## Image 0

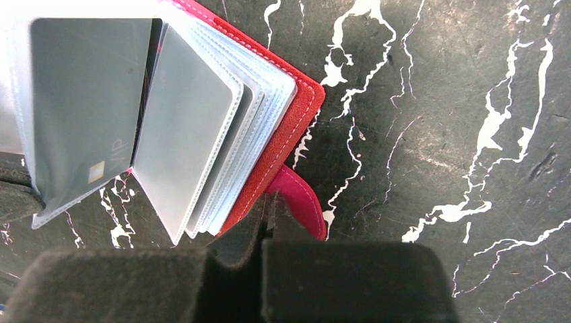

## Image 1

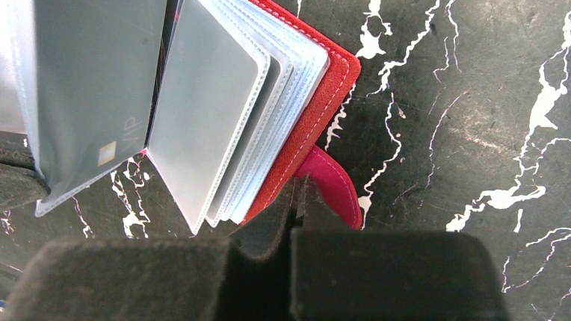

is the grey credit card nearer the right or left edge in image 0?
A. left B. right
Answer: A
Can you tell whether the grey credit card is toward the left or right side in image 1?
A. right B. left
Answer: B
